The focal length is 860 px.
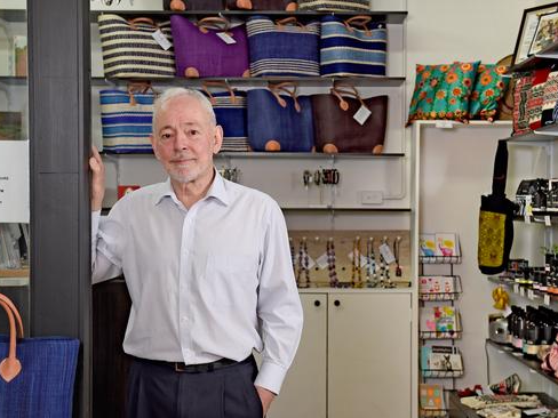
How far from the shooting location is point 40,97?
201 cm

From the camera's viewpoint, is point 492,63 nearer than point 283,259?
No

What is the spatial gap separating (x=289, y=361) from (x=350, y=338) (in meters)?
2.67

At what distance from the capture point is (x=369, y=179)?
18.9ft

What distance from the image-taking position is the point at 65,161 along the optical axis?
203cm

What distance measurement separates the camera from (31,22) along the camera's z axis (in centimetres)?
199

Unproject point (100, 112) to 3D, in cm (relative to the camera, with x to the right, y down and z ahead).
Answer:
(-120, -65, 578)

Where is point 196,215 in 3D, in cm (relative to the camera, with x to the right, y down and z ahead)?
(-25, 2, 263)

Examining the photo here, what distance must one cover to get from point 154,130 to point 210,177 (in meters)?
0.22

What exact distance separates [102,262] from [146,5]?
3.43 metres

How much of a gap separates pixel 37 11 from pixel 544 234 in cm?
393

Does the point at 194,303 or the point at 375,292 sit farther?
the point at 375,292

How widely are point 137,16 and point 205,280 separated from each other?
327 cm

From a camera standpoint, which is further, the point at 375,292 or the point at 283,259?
the point at 375,292

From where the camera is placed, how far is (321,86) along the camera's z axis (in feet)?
18.7

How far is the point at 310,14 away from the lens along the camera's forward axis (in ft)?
17.6

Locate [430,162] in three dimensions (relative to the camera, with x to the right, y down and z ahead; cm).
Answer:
(102, -31, 576)

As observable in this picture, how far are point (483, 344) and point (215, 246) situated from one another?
3595 millimetres

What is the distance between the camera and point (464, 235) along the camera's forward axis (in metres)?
5.75

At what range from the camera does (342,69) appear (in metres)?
5.35

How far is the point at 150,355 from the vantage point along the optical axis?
8.41 feet
